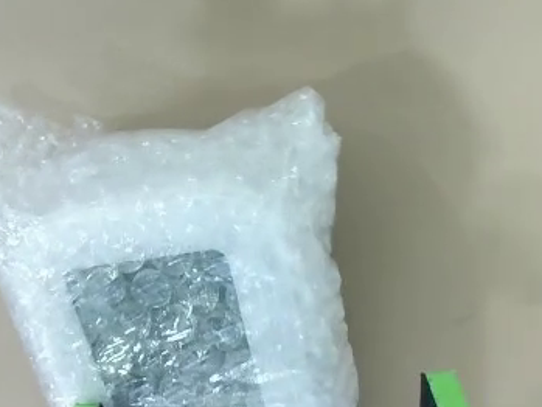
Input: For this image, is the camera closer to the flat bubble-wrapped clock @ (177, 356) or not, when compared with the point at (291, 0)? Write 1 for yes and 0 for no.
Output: 1
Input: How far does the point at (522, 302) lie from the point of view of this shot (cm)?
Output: 18.1 cm
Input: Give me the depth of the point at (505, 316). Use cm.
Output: 18.3 cm
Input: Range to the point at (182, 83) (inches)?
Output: 6.5 in
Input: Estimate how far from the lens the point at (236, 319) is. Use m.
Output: 0.125 m
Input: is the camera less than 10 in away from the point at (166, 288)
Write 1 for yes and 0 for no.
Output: 1
